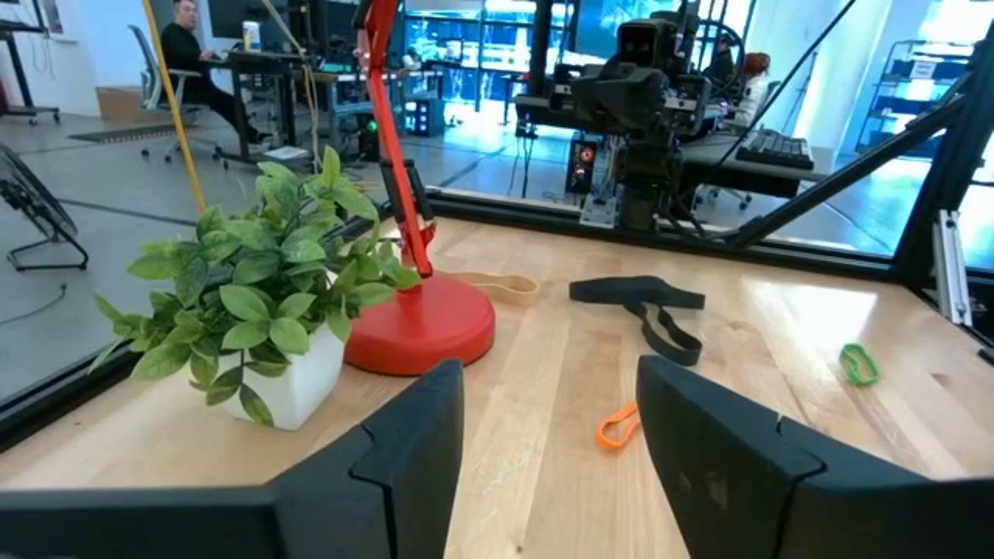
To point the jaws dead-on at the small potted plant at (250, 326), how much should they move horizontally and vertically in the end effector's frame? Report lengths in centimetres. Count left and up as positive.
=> (13.7, -5.0)
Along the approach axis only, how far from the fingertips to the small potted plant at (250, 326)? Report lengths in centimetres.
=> 13.3
